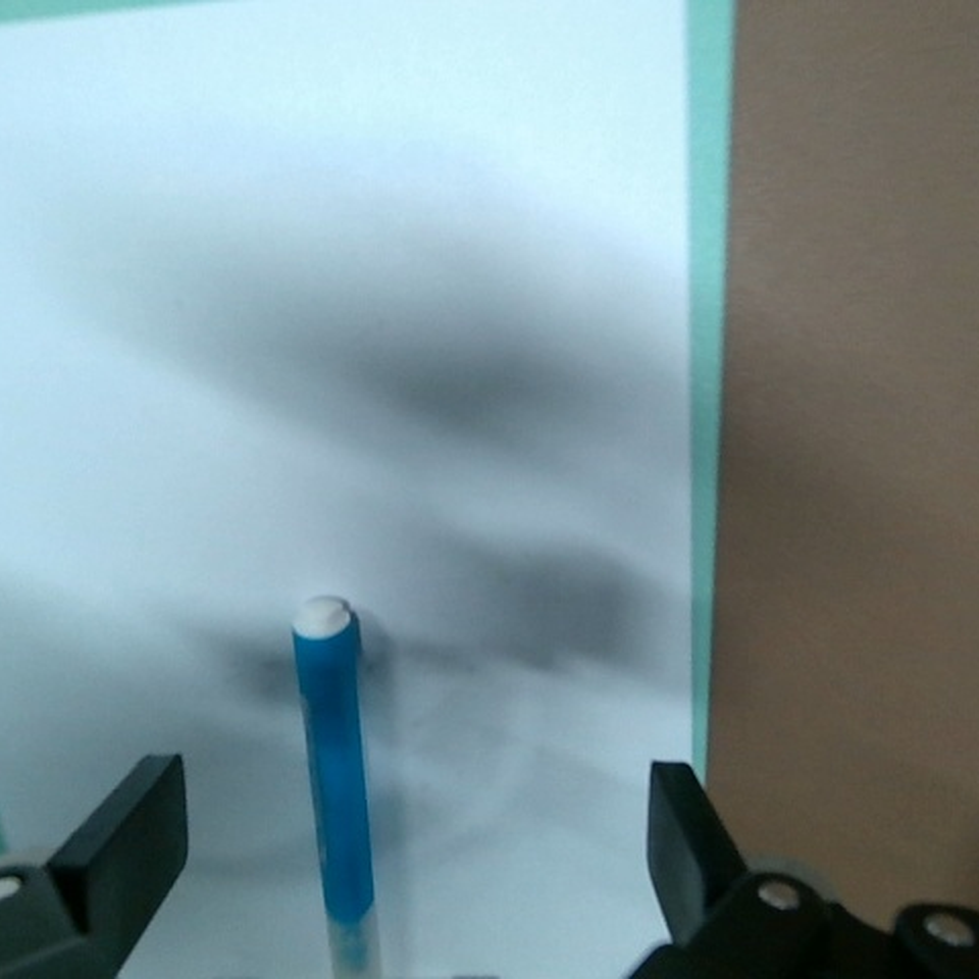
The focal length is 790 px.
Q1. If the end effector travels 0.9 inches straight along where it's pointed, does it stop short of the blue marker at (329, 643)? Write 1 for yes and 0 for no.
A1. 1

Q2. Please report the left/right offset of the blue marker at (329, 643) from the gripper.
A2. Left: 2.7 centimeters

